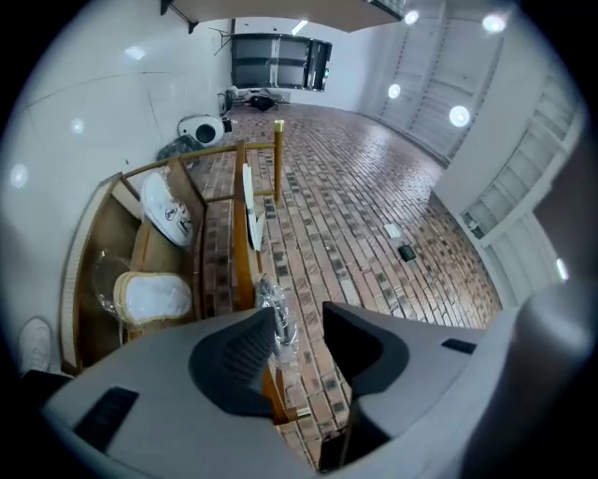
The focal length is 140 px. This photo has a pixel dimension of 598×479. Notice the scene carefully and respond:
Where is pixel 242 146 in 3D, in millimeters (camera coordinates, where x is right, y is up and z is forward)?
(-173, 269, 366)

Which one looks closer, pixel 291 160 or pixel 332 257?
pixel 332 257

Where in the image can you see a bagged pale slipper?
(154, 297)

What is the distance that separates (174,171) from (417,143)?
550.0 cm

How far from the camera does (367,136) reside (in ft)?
6.745

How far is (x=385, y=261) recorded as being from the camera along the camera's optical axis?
63.5cm

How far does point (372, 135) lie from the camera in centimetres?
218.2

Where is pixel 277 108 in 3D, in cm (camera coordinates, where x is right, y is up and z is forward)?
(-53.9, 309.5, 273.5)

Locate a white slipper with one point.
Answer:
(169,210)

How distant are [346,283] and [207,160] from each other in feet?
4.512

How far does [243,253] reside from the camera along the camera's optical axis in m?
0.210

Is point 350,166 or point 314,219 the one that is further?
point 350,166

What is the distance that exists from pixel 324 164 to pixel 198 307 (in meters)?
1.261

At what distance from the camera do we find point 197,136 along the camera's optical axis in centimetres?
93.1

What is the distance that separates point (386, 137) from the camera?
2.323 m

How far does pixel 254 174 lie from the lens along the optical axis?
0.919 metres

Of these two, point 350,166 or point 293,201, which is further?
point 350,166

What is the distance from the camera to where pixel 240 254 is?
20.8 cm

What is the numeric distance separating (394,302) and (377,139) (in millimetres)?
2654
